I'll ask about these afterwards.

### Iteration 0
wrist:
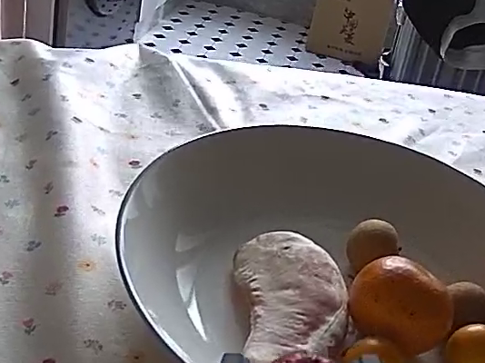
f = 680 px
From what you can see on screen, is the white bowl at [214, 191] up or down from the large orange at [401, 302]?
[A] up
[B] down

[A] up


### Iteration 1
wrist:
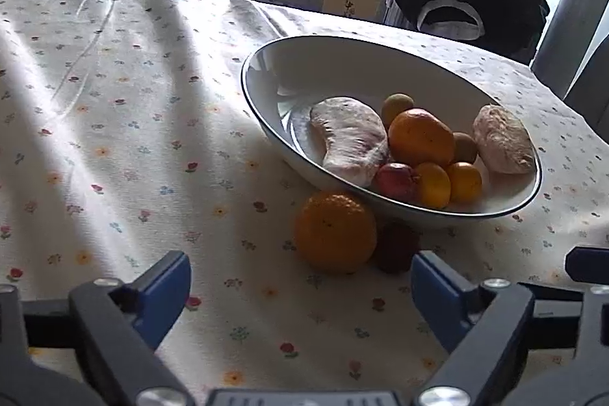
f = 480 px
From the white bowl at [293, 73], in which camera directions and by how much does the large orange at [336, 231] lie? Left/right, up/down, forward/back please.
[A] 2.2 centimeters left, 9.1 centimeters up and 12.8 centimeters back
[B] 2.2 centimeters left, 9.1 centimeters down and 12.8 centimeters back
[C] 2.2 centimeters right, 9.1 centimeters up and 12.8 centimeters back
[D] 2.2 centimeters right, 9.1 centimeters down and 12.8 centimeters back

[D] 2.2 centimeters right, 9.1 centimeters down and 12.8 centimeters back

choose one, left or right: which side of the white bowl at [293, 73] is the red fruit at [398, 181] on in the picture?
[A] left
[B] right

[B] right

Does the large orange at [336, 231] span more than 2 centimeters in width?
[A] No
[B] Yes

[B] Yes

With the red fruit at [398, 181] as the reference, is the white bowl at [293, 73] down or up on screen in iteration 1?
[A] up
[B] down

[A] up

